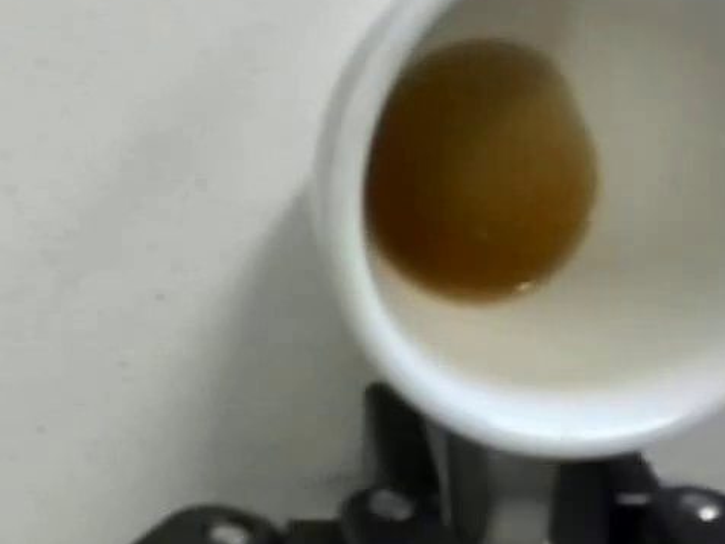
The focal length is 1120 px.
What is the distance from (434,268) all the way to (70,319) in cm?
5.5

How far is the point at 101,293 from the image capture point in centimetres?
16.4

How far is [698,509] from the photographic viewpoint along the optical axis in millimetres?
132

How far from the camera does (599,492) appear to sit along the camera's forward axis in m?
0.139

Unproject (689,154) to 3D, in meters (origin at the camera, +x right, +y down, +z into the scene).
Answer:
(0.041, -0.015, 0.147)

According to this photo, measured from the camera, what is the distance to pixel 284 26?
165mm

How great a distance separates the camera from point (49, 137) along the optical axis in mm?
159

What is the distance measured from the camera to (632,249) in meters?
0.157

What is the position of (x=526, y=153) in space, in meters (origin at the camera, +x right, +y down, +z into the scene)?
(0.023, -0.016, 0.162)

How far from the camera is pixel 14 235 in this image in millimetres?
160

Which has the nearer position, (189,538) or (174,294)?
(189,538)

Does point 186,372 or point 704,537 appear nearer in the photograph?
point 704,537

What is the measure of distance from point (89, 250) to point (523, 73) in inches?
2.62

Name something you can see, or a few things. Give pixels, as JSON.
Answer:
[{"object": "small handle", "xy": [512, 529]}]

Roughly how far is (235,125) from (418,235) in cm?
3.1

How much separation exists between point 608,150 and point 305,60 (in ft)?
0.148

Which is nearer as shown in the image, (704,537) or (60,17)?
(704,537)

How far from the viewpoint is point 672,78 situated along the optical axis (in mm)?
143
